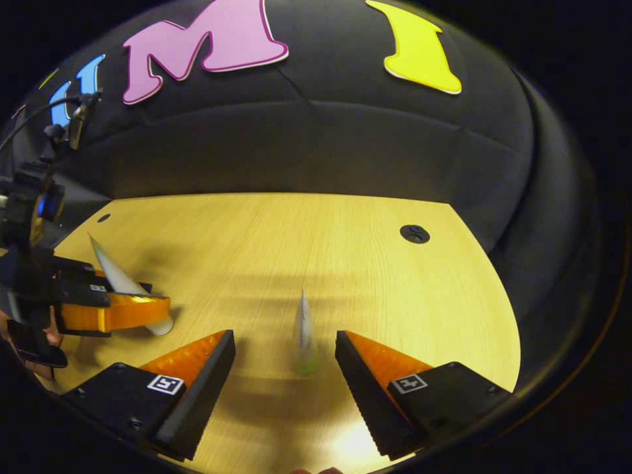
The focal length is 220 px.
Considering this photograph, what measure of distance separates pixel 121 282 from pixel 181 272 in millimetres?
140

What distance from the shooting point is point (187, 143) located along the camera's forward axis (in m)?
0.358

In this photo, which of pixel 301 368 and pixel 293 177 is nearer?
pixel 301 368

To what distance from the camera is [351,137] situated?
1.141ft

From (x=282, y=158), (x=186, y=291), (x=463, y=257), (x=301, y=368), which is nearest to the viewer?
(x=301, y=368)

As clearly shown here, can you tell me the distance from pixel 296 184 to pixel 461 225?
1.276 feet

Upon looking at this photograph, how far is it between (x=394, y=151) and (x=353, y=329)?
1.161 feet

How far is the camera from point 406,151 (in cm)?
35.6

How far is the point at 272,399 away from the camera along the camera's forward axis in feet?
0.467

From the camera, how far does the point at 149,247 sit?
1.052 ft

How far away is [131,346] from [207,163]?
17.28 inches

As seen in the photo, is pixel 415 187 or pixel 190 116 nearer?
pixel 190 116

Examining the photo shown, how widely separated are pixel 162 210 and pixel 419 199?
25.05 inches

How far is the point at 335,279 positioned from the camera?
28.2 cm

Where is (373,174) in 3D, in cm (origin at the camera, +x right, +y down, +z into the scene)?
(12.4, -14.7, 41.5)

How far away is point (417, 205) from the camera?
446 millimetres

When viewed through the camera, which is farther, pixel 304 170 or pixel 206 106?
pixel 304 170

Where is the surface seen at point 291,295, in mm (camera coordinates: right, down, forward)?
(-29, 84, 257)

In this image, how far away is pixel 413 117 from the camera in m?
0.297

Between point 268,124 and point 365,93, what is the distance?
0.188 metres

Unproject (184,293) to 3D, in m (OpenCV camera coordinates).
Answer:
(-0.182, 0.091, 0.245)

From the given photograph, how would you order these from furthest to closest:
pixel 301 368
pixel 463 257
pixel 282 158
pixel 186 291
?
pixel 282 158
pixel 463 257
pixel 186 291
pixel 301 368

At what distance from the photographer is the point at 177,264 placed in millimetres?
291
